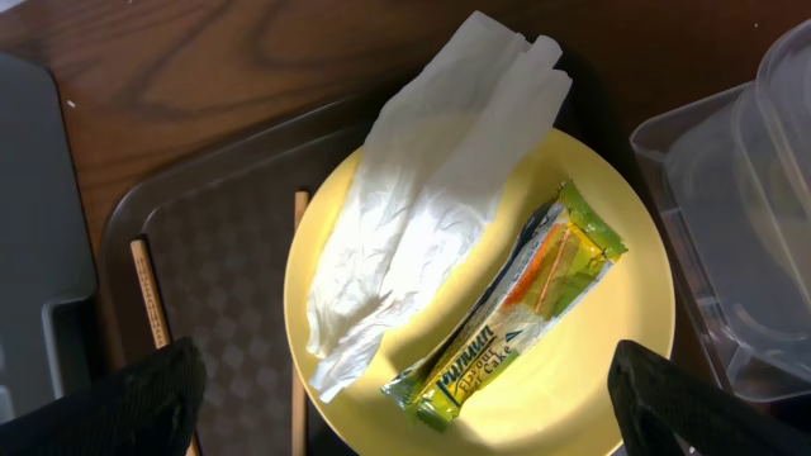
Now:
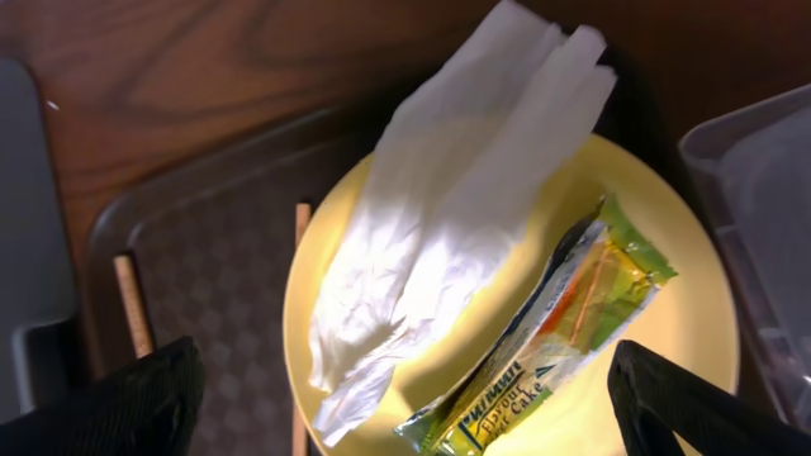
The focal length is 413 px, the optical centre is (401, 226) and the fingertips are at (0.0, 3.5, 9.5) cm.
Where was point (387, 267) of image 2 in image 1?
[375, 247]
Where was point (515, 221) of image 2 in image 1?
[486, 203]
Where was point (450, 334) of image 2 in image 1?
[431, 304]
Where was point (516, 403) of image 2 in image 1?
[488, 364]
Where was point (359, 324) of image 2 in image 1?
[351, 298]
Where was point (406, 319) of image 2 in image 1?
[392, 293]
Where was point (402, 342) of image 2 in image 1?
[389, 312]
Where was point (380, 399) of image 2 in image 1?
[370, 361]
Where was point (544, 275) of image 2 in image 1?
[513, 251]
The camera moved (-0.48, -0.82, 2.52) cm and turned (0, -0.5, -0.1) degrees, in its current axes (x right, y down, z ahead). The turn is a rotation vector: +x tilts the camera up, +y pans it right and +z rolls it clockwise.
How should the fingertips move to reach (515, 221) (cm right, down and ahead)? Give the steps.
Same point in image 1: (486, 203)
Lens distortion: small
Without the rotation = (486, 203) rotated by (0, 0.5, 0.1) degrees = (490, 203)
Parallax in x = 490 − 515 = -25 px
Pixels from centre = 490 − 401 = 89 px
Depth = (focal length × move right − pixels from centre × move ahead) ÷ parallax = (413 × (-0.48) − 89 × 2.52) ÷ (-25) = (-198.24 − 224.28) ÷ (-25) = -422.52 ÷ (-25) = 16.9 cm
Right of the camera = (x − centre x) × depth ÷ focal length = (515 − 401) × 16.9 ÷ 413 = 4.7 cm
Down from the camera = (y − centre y) × depth ÷ focal length = (221 − 226) × 16.9 ÷ 413 = -0.2 cm
From the fingertips = (right, down, depth) − fingertips = (4.7, -0.2, 16.9) − (0.0, 3.5, 9.5) = (4.7, -3.7, 7.4) cm
If I closed now, would that point be between the fingertips? no
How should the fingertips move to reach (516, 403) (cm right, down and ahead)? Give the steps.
Same point in image 1: (488, 364)
Lens distortion: small
Without the rotation = (488, 364) rotated by (0, 0.5, 0.1) degrees = (492, 364)
Parallax in y = 364 − 403 = -39 px
Pixels from centre = 364 − 226 = 138 px
Depth = (focal length × move down − pixels from centre × move ahead) ÷ parallax = (413 × (-0.82) − 138 × 2.52) ÷ (-39) = (-338.66 − 347.76) ÷ (-39) = -686.42 ÷ (-39) = 17.6 cm
Right of the camera = (x − centre x) × depth ÷ focal length = (516 − 401) × 17.6 ÷ 413 = 4.9 cm
Down from the camera = (y − centre y) × depth ÷ focal length = (403 − 226) × 17.6 ÷ 413 = 7.5 cm
From the fingertips = (right, down, depth) − fingertips = (4.9, 7.5, 17.6) − (0.0, 3.5, 9.5) = (4.9, 4.0, 8.1) cm
If I closed now, would that point be between the fingertips? no
